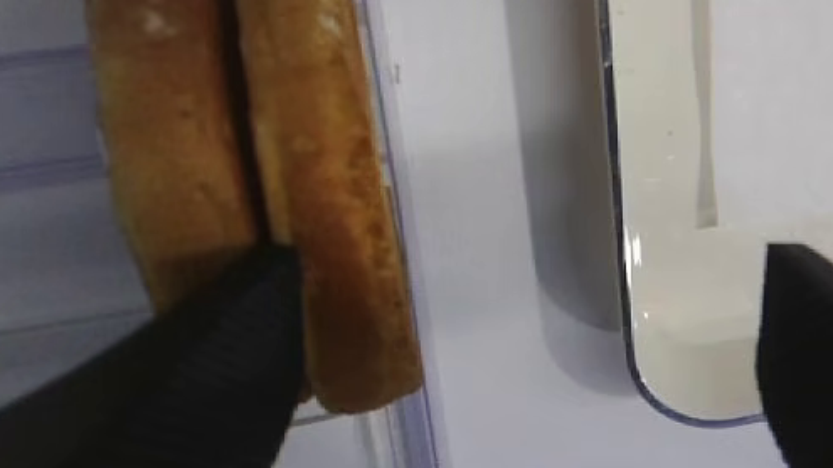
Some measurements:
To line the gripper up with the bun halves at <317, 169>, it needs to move 32mm left.
